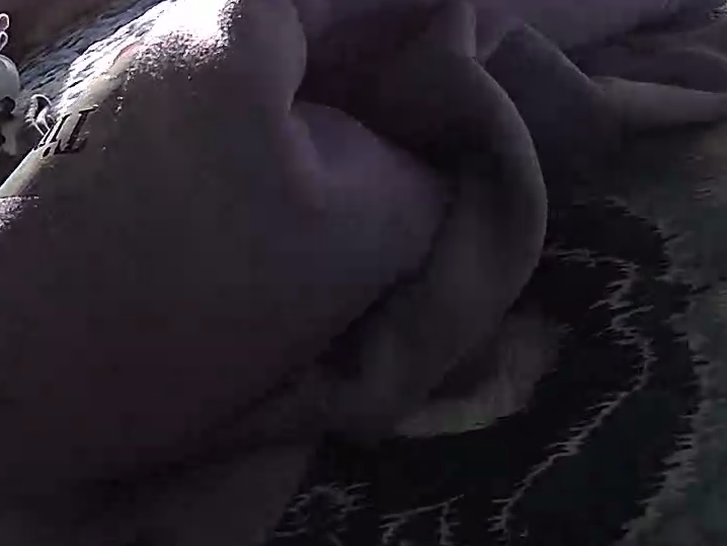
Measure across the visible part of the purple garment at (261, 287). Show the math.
Physical size: about 11.5 cm
Opposite edges: (84, 96), (392, 428)
Size in pixels = sqrt((392 - 84)^2 + (428 - 96)^2) = 453 px
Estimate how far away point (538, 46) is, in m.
0.20
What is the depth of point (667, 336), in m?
0.18
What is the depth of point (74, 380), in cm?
18.3
